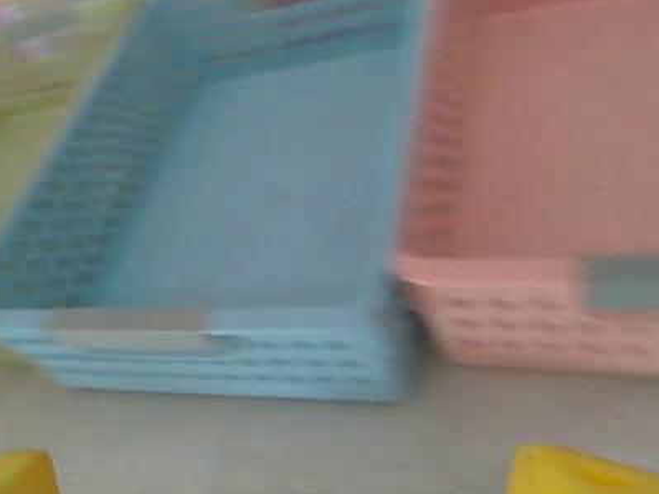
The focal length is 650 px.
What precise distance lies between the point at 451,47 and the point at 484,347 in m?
0.17

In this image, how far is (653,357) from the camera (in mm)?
249

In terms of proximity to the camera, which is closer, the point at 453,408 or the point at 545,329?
the point at 545,329

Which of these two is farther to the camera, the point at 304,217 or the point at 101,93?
the point at 101,93

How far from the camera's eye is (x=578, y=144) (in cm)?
35.0

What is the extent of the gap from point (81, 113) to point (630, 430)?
0.33 meters

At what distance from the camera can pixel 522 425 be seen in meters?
0.27

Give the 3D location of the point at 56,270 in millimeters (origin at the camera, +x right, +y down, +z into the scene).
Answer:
(-154, 13, 353)

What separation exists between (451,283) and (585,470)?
0.14m

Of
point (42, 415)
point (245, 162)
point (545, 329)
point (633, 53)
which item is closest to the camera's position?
point (545, 329)

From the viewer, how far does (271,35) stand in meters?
0.46

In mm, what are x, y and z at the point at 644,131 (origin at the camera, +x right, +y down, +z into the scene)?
(159, -59, 342)

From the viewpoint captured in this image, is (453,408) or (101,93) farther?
(101,93)

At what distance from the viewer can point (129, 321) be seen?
9.80 inches

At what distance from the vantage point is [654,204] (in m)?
0.31

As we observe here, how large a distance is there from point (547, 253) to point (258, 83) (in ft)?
0.86

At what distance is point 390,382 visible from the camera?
26.9cm

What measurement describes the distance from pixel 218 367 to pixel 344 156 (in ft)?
0.56

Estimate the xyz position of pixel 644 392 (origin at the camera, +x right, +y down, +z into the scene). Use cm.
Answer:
(12.1, 5.6, 26.1)

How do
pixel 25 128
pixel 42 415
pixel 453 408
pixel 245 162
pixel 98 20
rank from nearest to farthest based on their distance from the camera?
pixel 453 408 < pixel 42 415 < pixel 245 162 < pixel 98 20 < pixel 25 128

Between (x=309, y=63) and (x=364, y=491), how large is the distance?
31.5 cm

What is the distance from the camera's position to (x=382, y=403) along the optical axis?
0.950 ft

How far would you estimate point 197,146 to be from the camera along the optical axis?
0.46m
